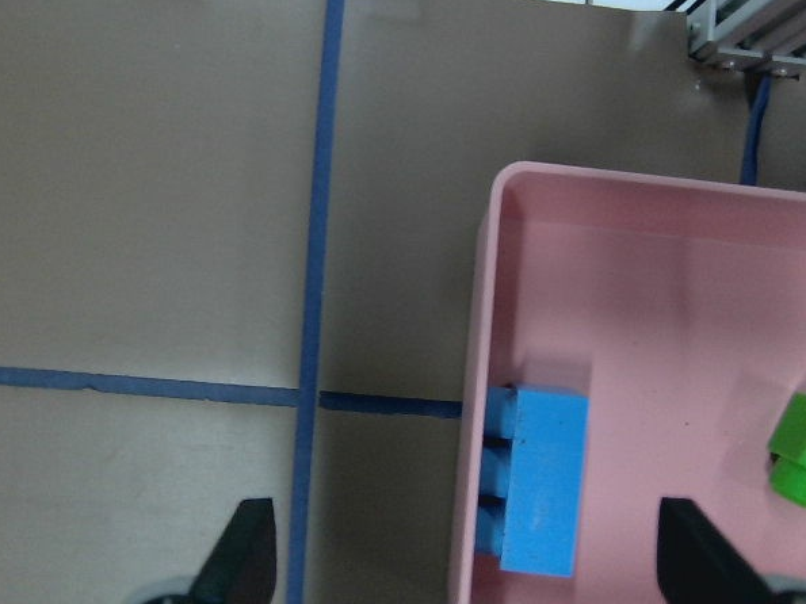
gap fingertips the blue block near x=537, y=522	0.19 m
